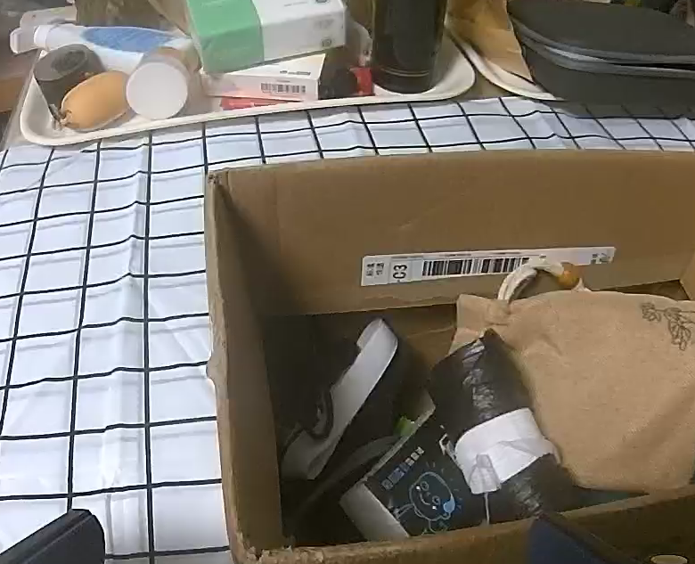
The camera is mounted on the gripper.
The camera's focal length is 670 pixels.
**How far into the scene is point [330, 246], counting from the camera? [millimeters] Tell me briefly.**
From the lens, point [330, 246] is about 284 millimeters away.

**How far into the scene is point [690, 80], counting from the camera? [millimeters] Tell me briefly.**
From the lens, point [690, 80] is about 567 millimeters away.

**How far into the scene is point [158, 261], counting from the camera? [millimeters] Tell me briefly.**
From the lens, point [158, 261] is about 448 millimeters away.

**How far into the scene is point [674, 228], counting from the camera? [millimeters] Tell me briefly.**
From the lens, point [674, 228] is about 310 millimeters away.

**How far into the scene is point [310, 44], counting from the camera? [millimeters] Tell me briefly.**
From the lens, point [310, 44] is about 570 millimeters away.

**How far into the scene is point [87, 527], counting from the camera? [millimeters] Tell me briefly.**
From the lens, point [87, 527] is about 122 millimeters away.

